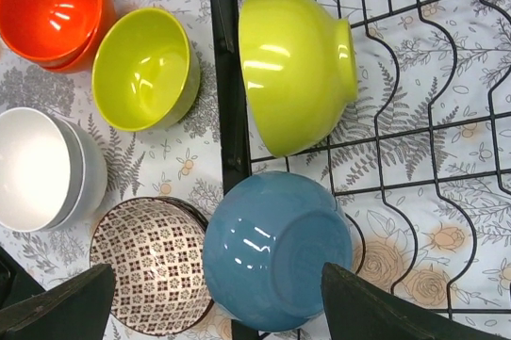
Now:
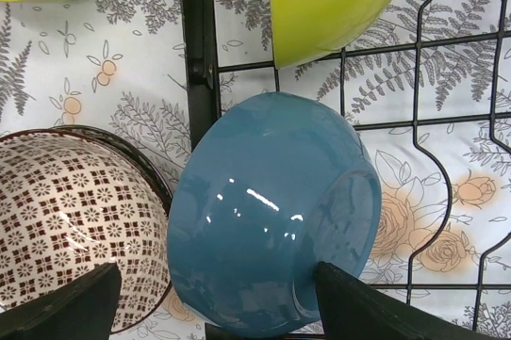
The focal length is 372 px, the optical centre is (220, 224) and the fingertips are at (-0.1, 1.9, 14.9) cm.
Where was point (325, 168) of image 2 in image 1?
[296, 209]
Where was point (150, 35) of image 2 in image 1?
[214, 143]
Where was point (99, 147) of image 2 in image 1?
[176, 209]
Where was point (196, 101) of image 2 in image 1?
[230, 179]
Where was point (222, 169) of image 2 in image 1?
[234, 212]
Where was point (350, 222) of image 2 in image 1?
[321, 247]
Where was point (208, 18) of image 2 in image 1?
[238, 130]
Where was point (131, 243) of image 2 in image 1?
[195, 278]
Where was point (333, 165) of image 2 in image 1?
[299, 209]
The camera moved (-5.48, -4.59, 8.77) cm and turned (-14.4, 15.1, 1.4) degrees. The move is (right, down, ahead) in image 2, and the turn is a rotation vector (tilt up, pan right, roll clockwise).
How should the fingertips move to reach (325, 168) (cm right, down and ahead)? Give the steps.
Match in image 1: (296, 209)
Lens distortion: small
With the camera's turn undone = (296, 209) rotated by (14.4, -15.1, -1.4) degrees = (196, 112)
Parallax in x = 196 - 325 = -129 px
Pixels from centre = 196 - 220 = -24 px
Depth = (focal length * move right - pixels from centre * move ahead) / parallax = (372 * (-5.48) - (-24) * 8.77) / (-129) = (-2038.56 - (-210.48)) / (-129) = -1828.08 / (-129) = 14.2 cm
Right of the camera = (x - centre x) * depth / focal length = (325 - 220) * 14.2 / 372 = 4.0 cm
Down from the camera = (y - centre y) * depth / focal length = (168 - 224) * 14.2 / 372 = -2.1 cm
From the fingertips = (right, down, depth) - fingertips = (4.0, -2.1, 14.2) - (-0.1, 1.9, 14.9) = (4.1, -4.0, -0.7) cm
Between the fingers? no
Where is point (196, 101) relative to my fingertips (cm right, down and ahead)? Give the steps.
Match in image 1: (230, 179)
Lens distortion: small
With the camera's turn undone = (230, 179) rotated by (14.4, -15.1, -1.4) degrees = (125, 77)
Parallax in x = 125 - 196 = -71 px
Pixels from centre = 125 - 220 = -95 px
Depth = (focal length * move right - pixels from centre * move ahead) / parallax = (372 * (-5.48) - (-95) * 8.77) / (-71) = (-2038.56 - (-833.15)) / (-71) = -1205.41 / (-71) = 17.0 cm
Right of the camera = (x - centre x) * depth / focal length = (196 - 220) * 17.0 / 372 = -1.1 cm
Down from the camera = (y - centre y) * depth / focal length = (101 - 224) * 17.0 / 372 = -5.6 cm
From the fingertips = (right, down, depth) - fingertips = (-1.1, -5.6, 17.0) - (-0.1, 1.9, 14.9) = (-1.0, -7.5, 2.1) cm
Between the fingers? no
